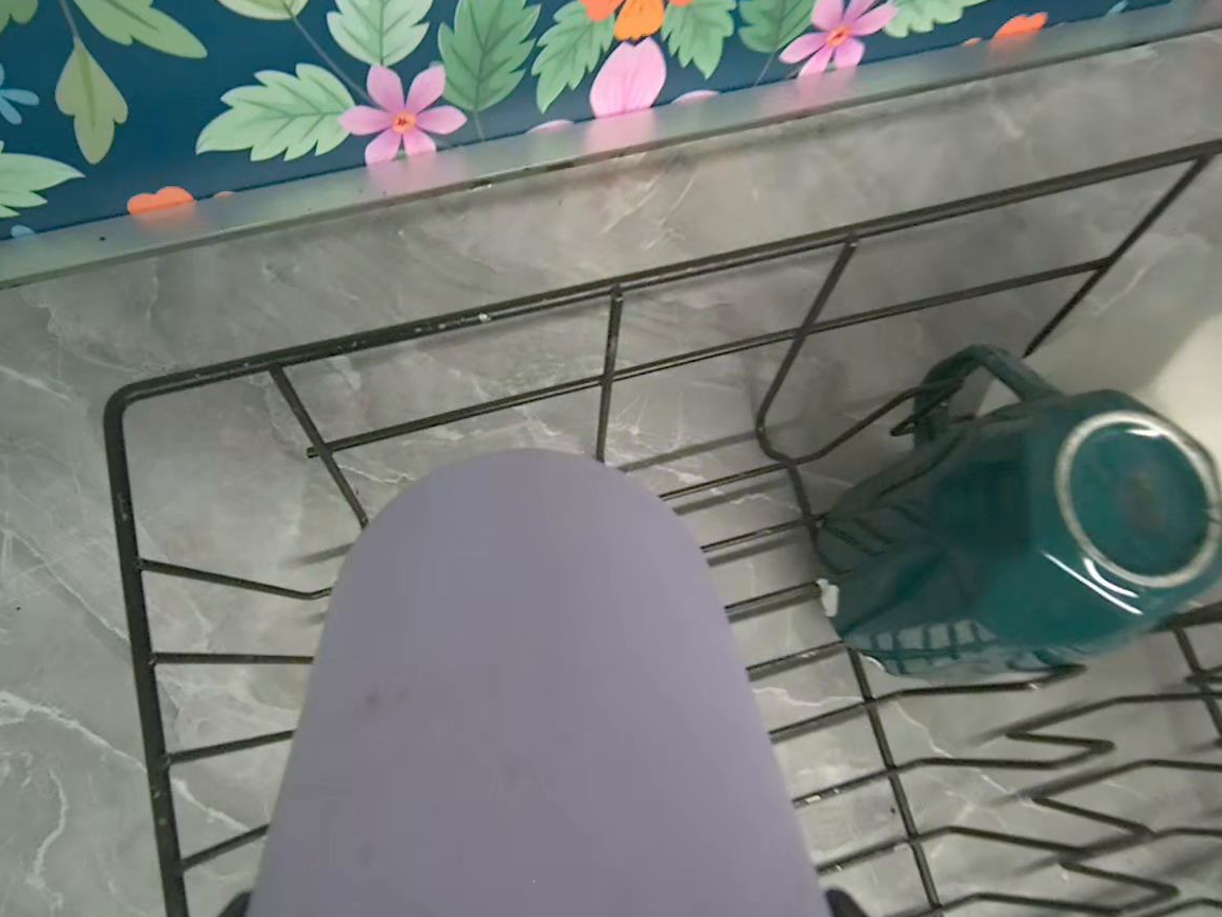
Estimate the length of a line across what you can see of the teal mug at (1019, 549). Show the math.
Physical size: about 10.1 cm
Opposite edges: (930, 672), (1130, 398)
Size in the image = sqrt((1130 - 930)^2 + (672 - 398)^2) = 339 px
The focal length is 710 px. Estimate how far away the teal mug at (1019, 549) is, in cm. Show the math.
Depth = focal length * physical size / size in the image = 710 * 10.1 / 339 = 21.2 cm
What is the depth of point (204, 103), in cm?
32.7
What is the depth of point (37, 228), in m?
0.36
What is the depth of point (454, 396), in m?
0.34
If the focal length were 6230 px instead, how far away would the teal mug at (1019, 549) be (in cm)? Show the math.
Depth = focal length * physical size / size in the image = 6230 * 10.1 / 339 = 185.6 cm
